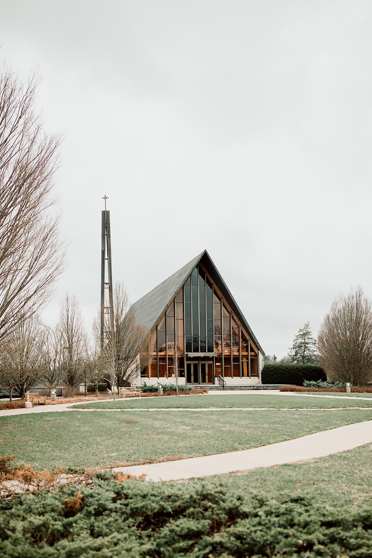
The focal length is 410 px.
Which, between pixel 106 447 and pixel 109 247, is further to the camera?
pixel 109 247

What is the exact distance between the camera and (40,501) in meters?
4.48

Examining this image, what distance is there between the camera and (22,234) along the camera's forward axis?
301 inches

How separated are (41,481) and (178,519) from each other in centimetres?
219

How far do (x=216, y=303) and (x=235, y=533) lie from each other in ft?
125

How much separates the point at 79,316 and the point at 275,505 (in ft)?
95.7

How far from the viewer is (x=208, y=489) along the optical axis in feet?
14.7

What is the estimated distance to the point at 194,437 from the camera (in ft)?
33.6

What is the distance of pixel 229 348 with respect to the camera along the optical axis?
134 ft

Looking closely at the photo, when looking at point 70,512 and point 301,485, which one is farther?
point 301,485

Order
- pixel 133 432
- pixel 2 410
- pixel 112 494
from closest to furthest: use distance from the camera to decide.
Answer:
pixel 112 494
pixel 133 432
pixel 2 410

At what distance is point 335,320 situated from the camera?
34.1 meters

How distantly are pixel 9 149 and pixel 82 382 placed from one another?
2897 cm

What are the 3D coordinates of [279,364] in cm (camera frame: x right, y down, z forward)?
(925, 842, 4022)

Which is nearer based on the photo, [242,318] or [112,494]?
[112,494]

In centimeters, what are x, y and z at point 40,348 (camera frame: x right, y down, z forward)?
(-1023, 486, 2853)

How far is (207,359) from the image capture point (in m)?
40.8

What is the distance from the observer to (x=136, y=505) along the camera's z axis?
4164 millimetres

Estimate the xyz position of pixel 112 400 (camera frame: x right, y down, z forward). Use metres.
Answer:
(-4.25, 7.07, 23.66)

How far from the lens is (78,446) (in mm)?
9461

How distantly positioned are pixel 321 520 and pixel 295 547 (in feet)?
1.86

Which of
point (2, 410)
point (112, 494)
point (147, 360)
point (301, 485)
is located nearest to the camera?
point (112, 494)

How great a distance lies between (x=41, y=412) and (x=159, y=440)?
10.4m
